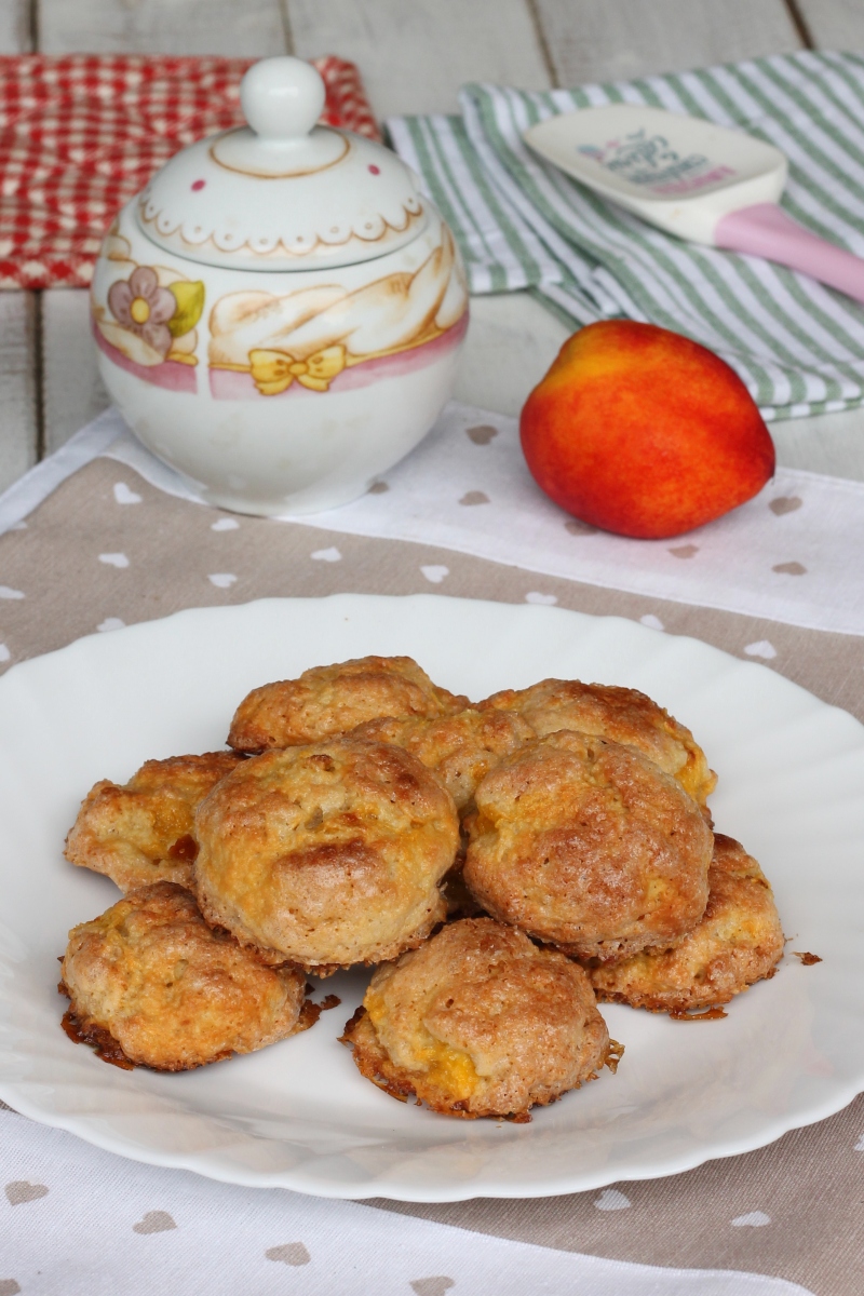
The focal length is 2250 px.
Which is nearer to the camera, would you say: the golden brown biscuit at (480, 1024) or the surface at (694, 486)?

the golden brown biscuit at (480, 1024)

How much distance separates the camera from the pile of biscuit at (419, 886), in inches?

18.6 inches

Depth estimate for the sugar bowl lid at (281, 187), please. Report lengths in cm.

62.7 centimeters

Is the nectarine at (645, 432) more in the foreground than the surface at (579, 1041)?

no

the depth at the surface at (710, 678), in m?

0.564 meters

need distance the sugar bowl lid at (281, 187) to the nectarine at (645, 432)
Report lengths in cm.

12.5 centimeters

